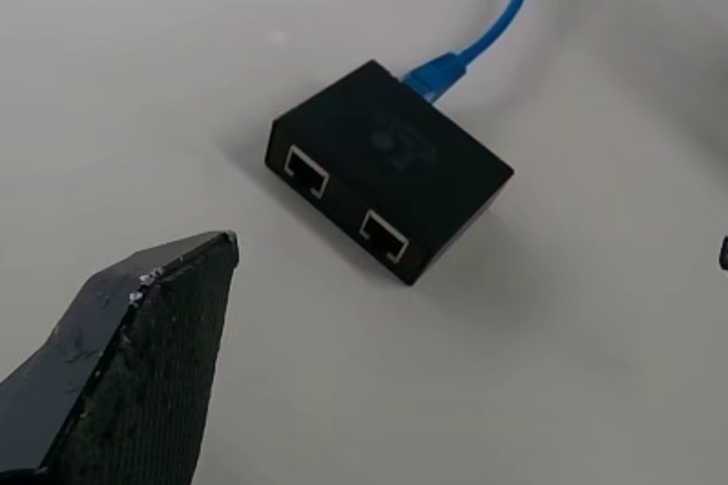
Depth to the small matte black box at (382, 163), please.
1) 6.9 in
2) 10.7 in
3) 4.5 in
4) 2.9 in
1

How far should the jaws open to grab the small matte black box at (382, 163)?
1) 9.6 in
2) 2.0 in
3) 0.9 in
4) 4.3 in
2

